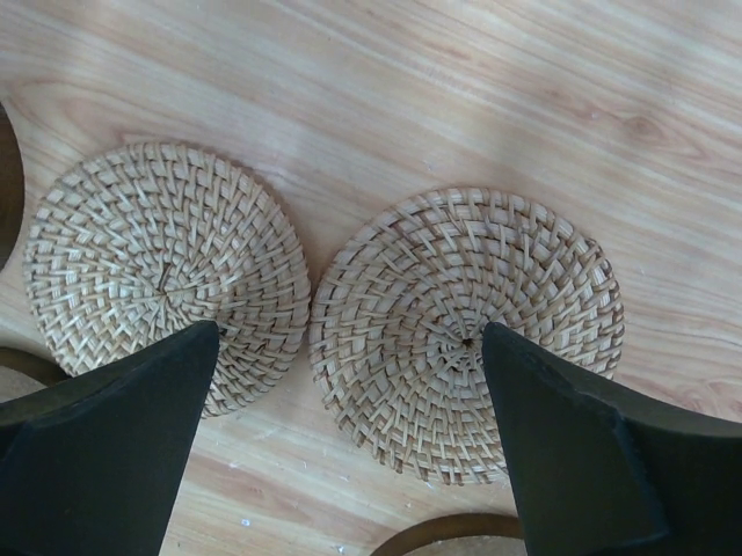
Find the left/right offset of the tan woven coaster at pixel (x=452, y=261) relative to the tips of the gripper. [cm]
Right 3 cm.
